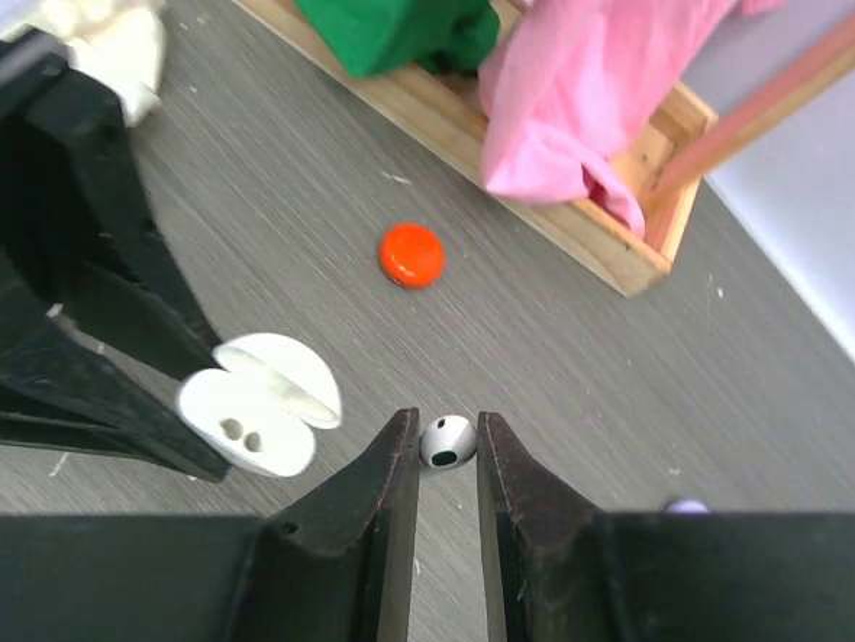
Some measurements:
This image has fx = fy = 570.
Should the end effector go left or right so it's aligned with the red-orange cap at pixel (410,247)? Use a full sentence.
To bring the tool in line with the red-orange cap at pixel (410,247), nudge it left.
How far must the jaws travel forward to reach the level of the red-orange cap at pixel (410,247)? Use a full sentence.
Looking down the gripper's axis, the fingertips are behind the red-orange cap at pixel (410,247) by 0.251 m.
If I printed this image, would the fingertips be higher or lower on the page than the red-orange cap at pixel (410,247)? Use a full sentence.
The fingertips are lower in the image.
